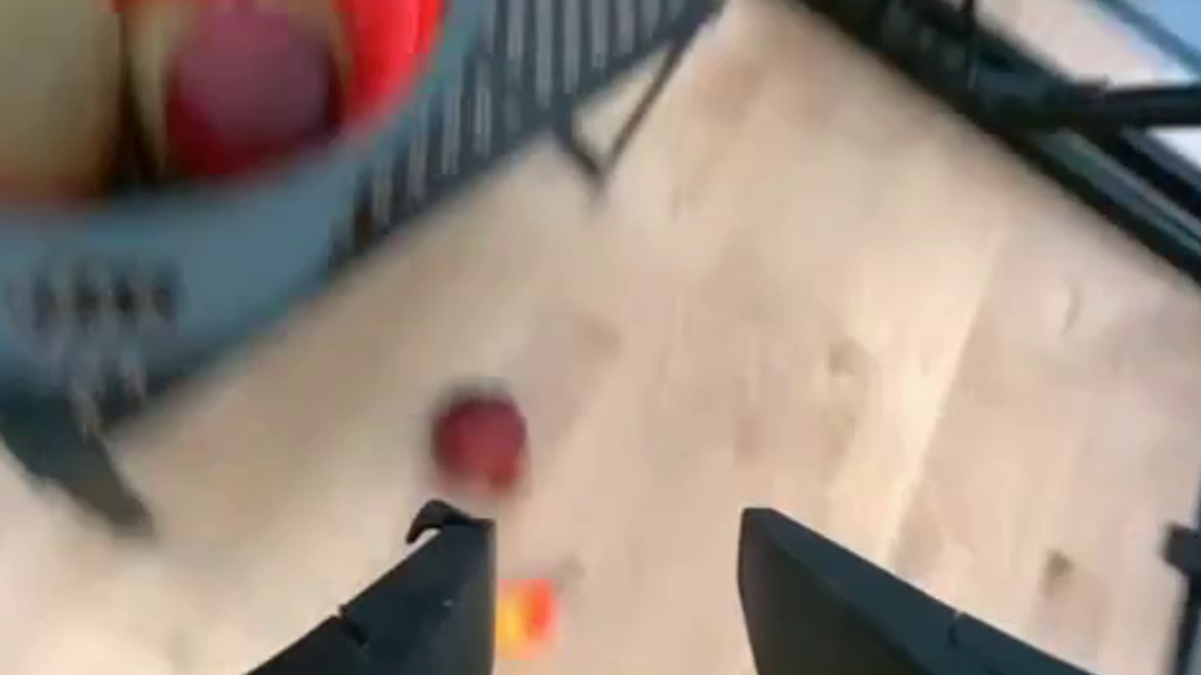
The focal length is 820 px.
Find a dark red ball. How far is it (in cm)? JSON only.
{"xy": [476, 436], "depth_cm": 36.4}
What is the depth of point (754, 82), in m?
0.52
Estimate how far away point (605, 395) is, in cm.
42.7
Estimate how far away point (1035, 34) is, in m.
0.59
